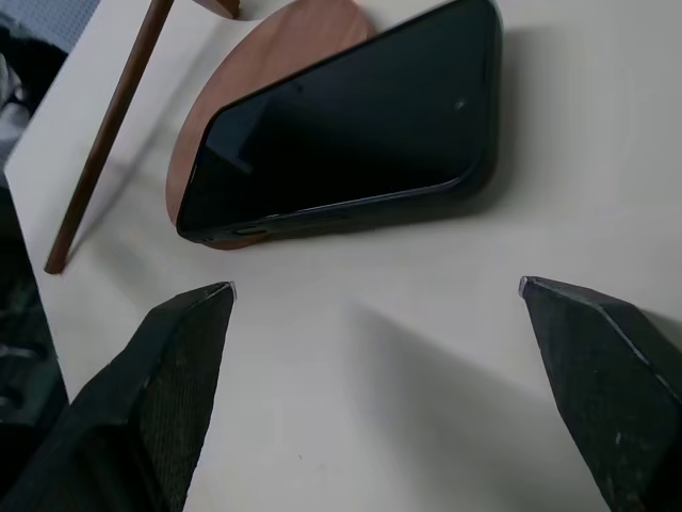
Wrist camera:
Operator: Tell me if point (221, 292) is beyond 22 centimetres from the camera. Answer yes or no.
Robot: No
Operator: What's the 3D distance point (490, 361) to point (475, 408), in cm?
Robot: 1.2 centimetres
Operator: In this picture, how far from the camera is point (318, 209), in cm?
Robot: 14.0 centimetres
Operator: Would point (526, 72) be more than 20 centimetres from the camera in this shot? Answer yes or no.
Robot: No
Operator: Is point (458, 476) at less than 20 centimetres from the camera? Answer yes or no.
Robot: Yes
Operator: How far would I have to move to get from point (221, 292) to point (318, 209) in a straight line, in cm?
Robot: 5.5 centimetres
